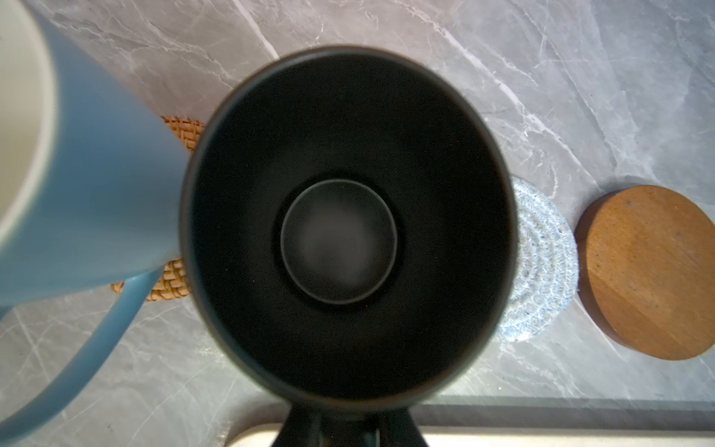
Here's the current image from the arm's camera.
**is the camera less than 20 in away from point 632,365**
yes

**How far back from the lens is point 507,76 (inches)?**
7.5

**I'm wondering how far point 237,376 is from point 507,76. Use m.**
0.272

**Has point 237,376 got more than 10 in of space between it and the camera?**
no

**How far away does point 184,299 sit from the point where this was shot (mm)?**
154

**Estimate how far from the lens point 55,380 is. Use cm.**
8.7

